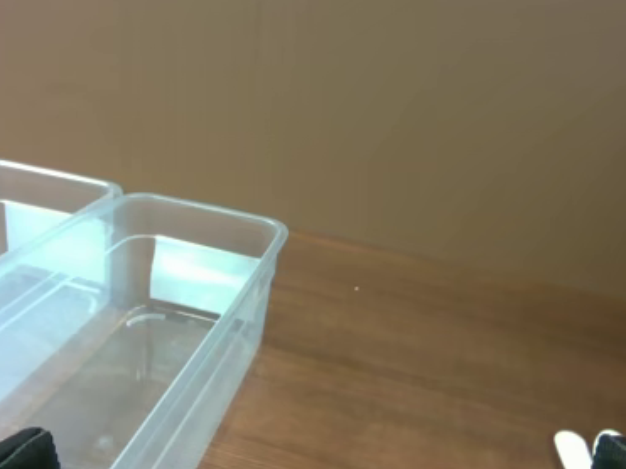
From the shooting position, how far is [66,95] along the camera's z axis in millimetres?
648

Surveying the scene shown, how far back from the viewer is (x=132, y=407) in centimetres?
34.7

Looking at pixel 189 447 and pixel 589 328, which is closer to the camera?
pixel 189 447

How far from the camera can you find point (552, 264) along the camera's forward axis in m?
0.594

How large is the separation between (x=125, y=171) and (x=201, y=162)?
0.101 meters

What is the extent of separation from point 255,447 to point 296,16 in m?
0.414

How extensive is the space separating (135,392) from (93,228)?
0.118 m

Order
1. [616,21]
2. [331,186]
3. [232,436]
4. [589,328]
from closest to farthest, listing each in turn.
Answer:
[232,436] < [616,21] < [589,328] < [331,186]

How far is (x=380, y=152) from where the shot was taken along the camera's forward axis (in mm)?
590

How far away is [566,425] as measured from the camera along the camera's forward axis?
0.388 m

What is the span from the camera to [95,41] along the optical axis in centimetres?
61.4

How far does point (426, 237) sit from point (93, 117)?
0.411m

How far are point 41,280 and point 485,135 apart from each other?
426mm

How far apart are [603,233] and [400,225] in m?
0.213

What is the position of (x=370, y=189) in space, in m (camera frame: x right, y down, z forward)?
(0.064, -0.049, 0.609)

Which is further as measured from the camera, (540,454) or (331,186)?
(331,186)

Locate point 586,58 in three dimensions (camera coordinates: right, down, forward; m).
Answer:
(0.255, -0.164, 0.508)

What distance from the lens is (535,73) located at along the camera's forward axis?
1.718 ft

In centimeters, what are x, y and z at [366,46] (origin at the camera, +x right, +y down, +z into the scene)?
(5.4, -18.6, 55.0)

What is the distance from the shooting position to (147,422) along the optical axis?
0.684 ft

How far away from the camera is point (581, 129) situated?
1.749 feet

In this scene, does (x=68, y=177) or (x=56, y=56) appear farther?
(x=56, y=56)

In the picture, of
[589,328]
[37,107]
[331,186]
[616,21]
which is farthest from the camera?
[37,107]
